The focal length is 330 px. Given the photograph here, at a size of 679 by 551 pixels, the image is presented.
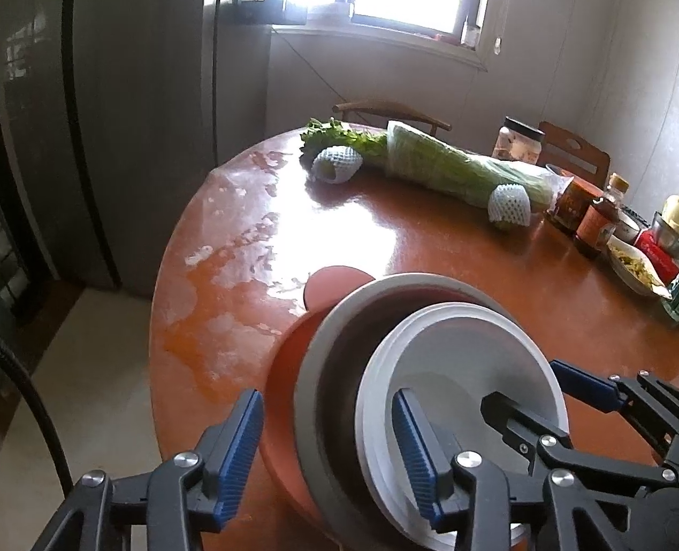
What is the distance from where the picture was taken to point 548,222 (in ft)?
1.658

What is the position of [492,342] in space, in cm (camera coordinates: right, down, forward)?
(7.5, 3.1, 14.6)

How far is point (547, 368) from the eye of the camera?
13.4 cm

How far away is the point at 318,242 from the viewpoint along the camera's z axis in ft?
1.083

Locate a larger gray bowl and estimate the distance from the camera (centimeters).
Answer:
(329, 361), 12.6 centimeters

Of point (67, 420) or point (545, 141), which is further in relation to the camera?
point (545, 141)

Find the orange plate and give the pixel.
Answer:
(289,393)

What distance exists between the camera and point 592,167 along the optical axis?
1.117 m

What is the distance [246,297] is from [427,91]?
1.349m

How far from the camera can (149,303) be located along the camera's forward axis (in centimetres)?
116.6

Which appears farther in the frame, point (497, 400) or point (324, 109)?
point (324, 109)

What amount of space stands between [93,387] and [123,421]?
19.6cm

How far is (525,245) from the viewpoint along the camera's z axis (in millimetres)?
413

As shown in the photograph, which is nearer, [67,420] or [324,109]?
[67,420]

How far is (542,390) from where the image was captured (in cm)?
13.2

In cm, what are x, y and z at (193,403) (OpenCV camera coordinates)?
(-9.3, 7.9, 18.2)

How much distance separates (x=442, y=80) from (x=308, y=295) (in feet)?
4.638

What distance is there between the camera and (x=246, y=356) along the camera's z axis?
21.6 centimetres

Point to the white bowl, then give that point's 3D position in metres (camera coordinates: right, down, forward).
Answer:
(463, 361), at (0.063, 0.042, 0.153)

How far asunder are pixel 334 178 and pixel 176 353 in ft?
1.002
